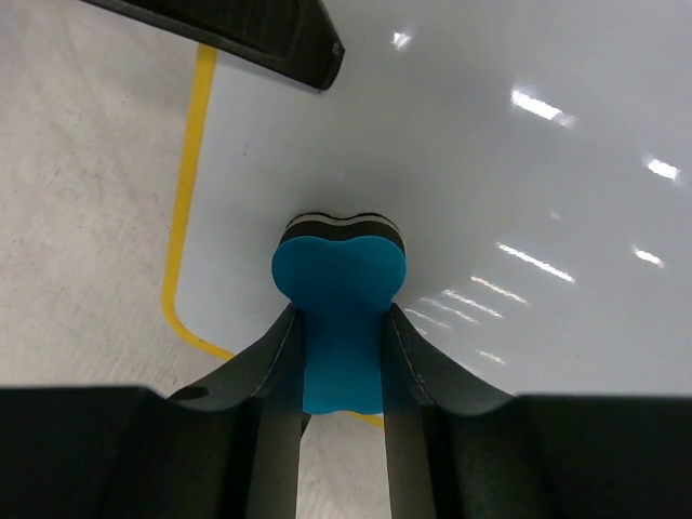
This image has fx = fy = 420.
Input: Please report the distance between the lens and pixel 29,117. Answer in a sentence.
Output: I'd estimate 214 mm.
Input: Locate the blue eraser with one point. Don't guess: give 'NOT_FOUND' if it isn't shown.
Output: 338,291
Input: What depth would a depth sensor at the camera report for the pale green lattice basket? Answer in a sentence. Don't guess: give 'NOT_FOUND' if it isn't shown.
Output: NOT_FOUND
